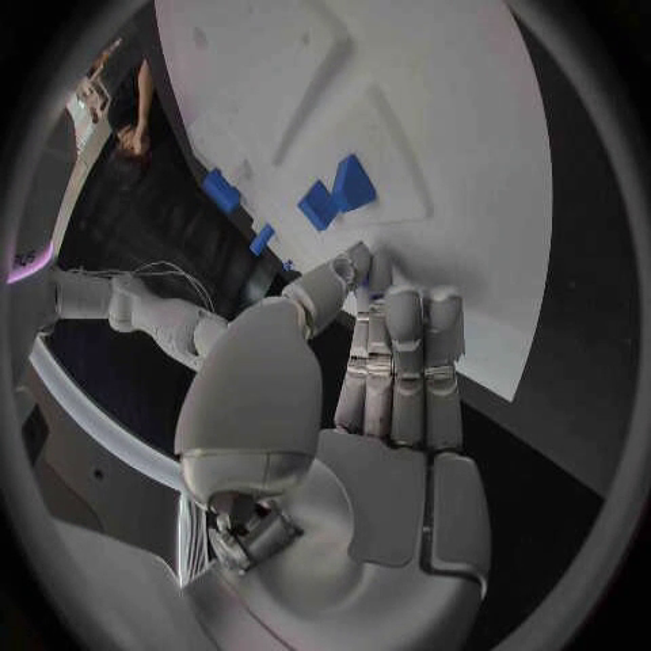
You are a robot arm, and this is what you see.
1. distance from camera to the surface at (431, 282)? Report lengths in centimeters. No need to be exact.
11 cm
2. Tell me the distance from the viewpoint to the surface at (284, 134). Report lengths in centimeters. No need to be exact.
8 cm
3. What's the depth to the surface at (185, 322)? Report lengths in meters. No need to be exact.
0.34 m
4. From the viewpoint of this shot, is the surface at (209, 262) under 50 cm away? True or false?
false
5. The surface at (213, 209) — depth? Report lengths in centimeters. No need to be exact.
94 cm
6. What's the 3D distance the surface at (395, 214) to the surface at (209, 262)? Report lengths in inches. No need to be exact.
52 in
